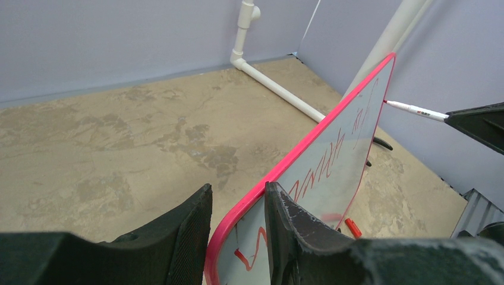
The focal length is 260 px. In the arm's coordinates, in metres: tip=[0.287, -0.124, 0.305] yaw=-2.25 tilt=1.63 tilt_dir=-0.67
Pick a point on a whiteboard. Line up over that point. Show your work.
Whiteboard: pixel (317, 173)
Where the gripper would land: below the picture
Offset right in the picture ≈ 0.082 m
Offset up in the picture ≈ 0.062 m
Picture right, in the arm's axes = (cos(yaw), sin(yaw)) = (cos(-2.25), sin(-2.25)) = (-0.628, -0.778)
Picture up, in the arm's axes = (-sin(yaw), cos(yaw)) = (0.778, -0.628)
Move = offset right × picture right + offset up × picture up = 0.082 × (-0.628, -0.778) + 0.062 × (0.778, -0.628) = (-0.003, -0.103) m
Goal = tip + move = (0.287, -0.124) + (-0.003, -0.103) = (0.284, -0.227) m
Length of the move = √((-0.003)² + (-0.103)²) = 0.103 m
Lined up already (within 0.02 m)? 0.103 ≥ 0.02, so no
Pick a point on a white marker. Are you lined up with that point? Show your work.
White marker: pixel (415, 110)
Where the gripper would land: below the picture
Offset right in the picture ≈ 0.229 m
Offset up in the picture ≈ 0.175 m
Picture right, in the arm's axes = (cos(yaw), sin(yaw)) = (cos(-2.25), sin(-2.25)) = (-0.628, -0.778)
Picture up, in the arm's axes = (-sin(yaw), cos(yaw)) = (0.778, -0.628)
Move = offset right × picture right + offset up × picture up = 0.229 × (-0.628, -0.778) + 0.175 × (0.778, -0.628) = (-0.008, -0.288) m
Goal = tip + move = (0.287, -0.124) + (-0.008, -0.288) = (0.279, -0.412) m
Length of the move = √((-0.008)² + (-0.288)²) = 0.288 m
Lined up (within 0.02 m)? 0.288 ≥ 0.02, so no
